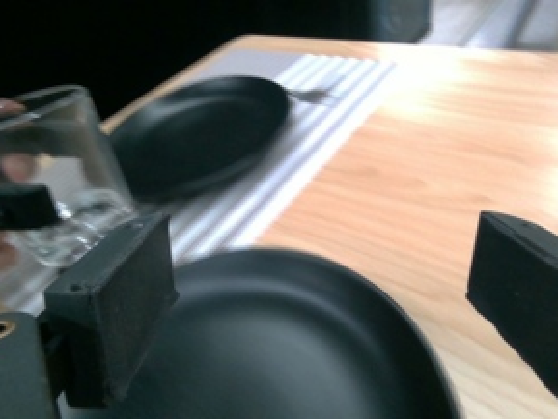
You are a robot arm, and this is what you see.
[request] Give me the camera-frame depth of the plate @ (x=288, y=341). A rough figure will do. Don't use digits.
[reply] Twenty-one centimetres
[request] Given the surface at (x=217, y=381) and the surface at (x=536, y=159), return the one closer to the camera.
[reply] The surface at (x=217, y=381)
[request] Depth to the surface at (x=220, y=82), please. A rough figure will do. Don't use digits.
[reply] Forty-six centimetres
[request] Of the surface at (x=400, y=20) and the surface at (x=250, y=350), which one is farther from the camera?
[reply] The surface at (x=400, y=20)
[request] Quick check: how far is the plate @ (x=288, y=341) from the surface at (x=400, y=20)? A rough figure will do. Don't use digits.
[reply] One hundred seventy-eight centimetres
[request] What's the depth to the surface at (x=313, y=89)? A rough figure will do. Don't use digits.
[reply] Forty-five centimetres
